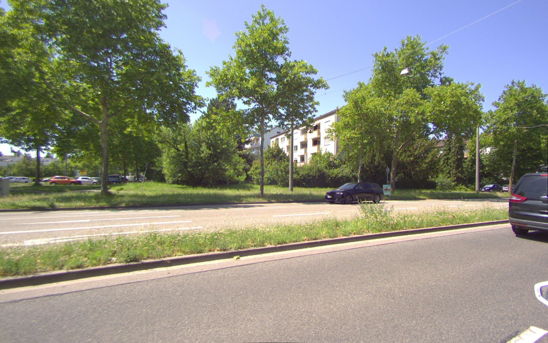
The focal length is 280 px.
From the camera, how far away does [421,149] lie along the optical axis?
1734 inches

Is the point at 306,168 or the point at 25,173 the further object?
the point at 25,173

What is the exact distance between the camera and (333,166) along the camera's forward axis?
42449mm

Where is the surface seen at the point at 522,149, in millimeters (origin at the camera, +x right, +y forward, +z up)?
(34496, 39410, 3281)

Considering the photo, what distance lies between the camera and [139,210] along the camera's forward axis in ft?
37.8

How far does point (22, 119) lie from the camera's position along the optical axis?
54.4 feet

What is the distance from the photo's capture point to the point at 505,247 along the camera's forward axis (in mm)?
6275

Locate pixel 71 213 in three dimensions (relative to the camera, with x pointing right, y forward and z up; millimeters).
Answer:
(-7268, 9986, -1372)

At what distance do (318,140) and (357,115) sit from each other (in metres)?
29.8

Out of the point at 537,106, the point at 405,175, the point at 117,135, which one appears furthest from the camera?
the point at 405,175

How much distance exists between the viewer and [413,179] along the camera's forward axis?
47.0 metres

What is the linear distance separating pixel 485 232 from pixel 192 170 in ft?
108

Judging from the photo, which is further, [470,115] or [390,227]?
[470,115]

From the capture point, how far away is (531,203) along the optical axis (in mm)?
6650

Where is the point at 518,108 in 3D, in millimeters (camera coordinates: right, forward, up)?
(29937, 34764, 7715)

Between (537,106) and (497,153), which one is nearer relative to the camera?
(537,106)

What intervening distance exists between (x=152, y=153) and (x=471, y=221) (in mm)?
56057

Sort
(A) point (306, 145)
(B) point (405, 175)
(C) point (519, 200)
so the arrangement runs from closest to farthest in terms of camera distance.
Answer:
(C) point (519, 200) < (B) point (405, 175) < (A) point (306, 145)

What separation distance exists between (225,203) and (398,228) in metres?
10.4

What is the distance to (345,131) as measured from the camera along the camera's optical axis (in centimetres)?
2508

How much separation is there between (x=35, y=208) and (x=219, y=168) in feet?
82.5

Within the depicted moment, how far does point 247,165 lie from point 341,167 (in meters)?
15.8

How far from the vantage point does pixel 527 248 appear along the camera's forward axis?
6182 millimetres
